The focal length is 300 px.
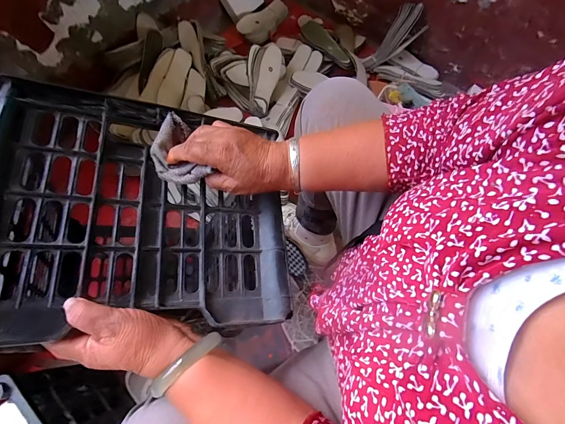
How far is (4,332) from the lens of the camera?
0.25 metres

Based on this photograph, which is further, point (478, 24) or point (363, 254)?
point (478, 24)

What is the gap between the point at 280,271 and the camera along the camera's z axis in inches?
14.57

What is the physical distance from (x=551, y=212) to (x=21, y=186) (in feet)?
1.40

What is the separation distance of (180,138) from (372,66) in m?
0.93

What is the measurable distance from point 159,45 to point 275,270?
87.2 cm

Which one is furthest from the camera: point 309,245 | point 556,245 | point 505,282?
point 309,245

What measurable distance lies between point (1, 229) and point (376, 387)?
1.150 feet

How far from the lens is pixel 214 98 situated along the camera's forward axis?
998 millimetres

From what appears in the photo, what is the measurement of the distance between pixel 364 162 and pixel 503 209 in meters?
0.16

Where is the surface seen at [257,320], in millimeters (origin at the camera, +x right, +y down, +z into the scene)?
(-29, 124, 341)

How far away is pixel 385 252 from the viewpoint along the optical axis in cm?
26.3

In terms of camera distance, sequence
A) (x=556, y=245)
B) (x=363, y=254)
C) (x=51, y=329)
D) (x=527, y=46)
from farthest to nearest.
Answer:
(x=527, y=46), (x=363, y=254), (x=51, y=329), (x=556, y=245)

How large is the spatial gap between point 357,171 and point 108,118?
0.30 m

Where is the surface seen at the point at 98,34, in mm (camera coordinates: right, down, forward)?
(-525, -506, 854)

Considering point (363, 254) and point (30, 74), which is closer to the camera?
point (363, 254)

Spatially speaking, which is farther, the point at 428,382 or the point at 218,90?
the point at 218,90

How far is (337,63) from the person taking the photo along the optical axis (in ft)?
3.45

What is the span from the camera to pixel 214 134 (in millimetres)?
335

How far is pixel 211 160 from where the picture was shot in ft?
1.05

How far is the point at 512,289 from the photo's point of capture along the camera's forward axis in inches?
6.65

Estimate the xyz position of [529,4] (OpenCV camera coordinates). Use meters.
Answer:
(0.666, -0.560, 0.809)

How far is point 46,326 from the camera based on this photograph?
26.1cm
